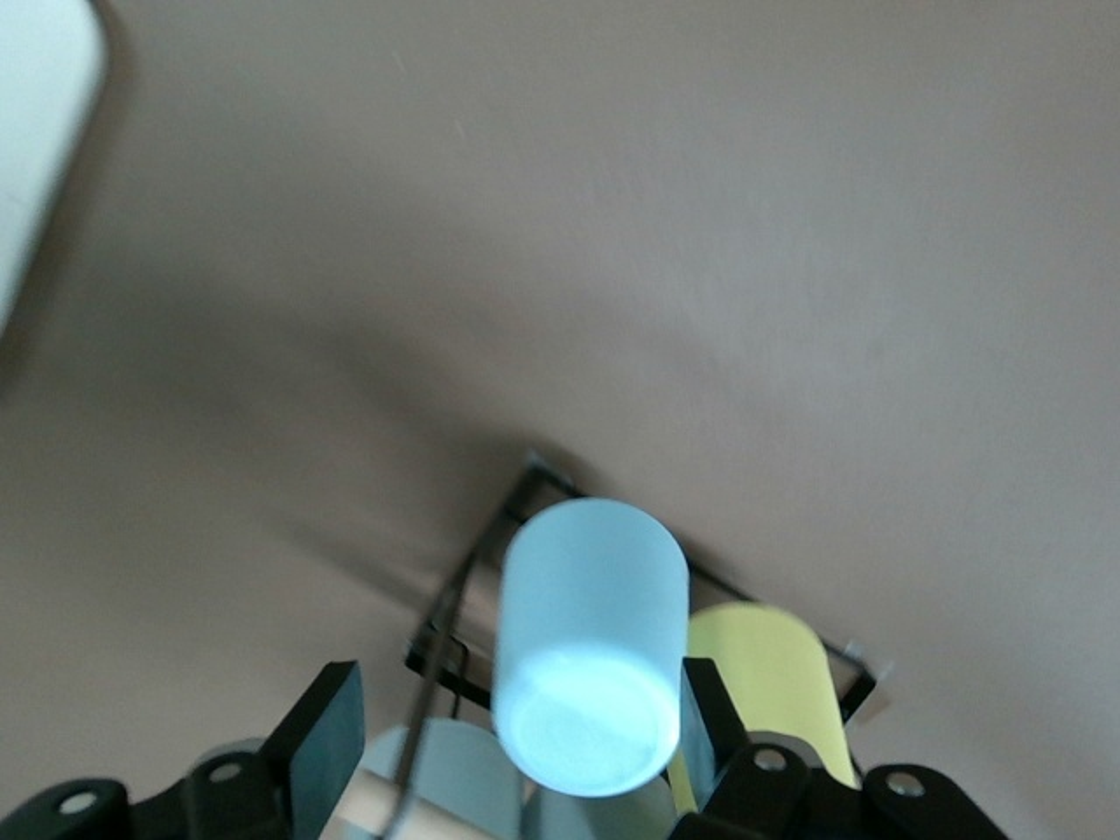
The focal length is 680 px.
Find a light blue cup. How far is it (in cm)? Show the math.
Position in the image: (592, 622)
Edges: (579, 796), (602, 499)
Span in the image = √((602 − 579)² + (796 − 499)²) = 298 px
Real span ≈ 10.2 cm
Distance from the camera = focal length × real span / span in the image = 680 × 10.2 / 298 = 23.3 cm
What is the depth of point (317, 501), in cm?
35.1
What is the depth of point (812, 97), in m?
0.307
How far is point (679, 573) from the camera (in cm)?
25.5
